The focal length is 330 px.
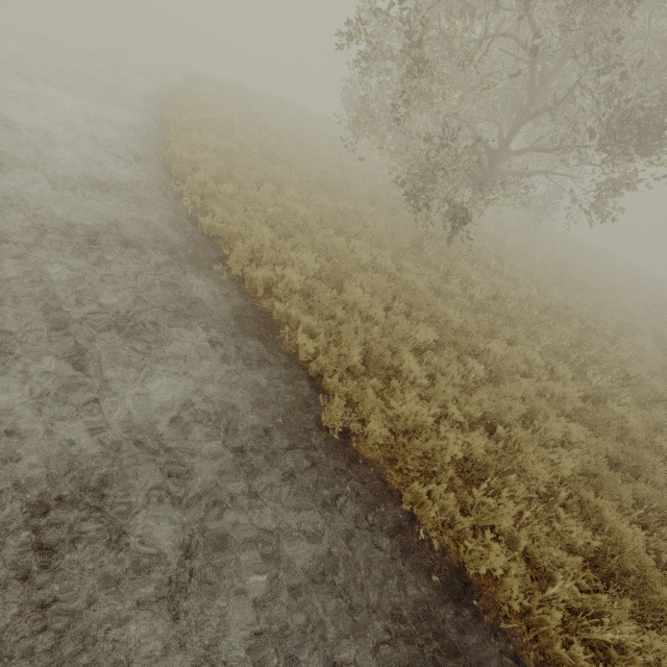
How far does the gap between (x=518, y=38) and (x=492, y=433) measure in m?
10.4

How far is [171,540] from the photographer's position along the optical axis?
3055 mm

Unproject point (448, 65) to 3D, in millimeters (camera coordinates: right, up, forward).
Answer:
(2935, 6840, 8500)

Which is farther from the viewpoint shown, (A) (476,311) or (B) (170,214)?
(A) (476,311)

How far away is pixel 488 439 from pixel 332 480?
3.13 meters

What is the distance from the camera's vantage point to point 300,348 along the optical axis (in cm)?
526

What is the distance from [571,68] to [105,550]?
607 inches

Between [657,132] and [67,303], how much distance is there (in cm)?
1324

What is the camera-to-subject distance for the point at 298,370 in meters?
5.20

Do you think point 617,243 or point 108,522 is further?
point 617,243

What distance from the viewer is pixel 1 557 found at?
257 centimetres

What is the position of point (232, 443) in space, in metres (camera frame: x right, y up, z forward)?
(-1.19, -1.30, 3.95)

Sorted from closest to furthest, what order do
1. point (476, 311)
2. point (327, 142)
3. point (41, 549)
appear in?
point (41, 549) → point (476, 311) → point (327, 142)

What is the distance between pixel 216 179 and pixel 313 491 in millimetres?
8270

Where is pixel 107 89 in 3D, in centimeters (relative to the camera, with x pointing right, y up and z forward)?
(-845, 915, 1248)

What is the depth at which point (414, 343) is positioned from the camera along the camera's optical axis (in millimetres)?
7031

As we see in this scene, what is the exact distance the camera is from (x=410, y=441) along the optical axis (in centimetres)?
467

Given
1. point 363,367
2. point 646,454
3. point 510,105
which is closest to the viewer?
point 363,367

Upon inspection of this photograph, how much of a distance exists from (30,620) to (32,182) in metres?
7.14

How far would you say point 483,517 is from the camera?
4.23 m

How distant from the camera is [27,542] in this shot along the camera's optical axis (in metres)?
2.68

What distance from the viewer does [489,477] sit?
452cm
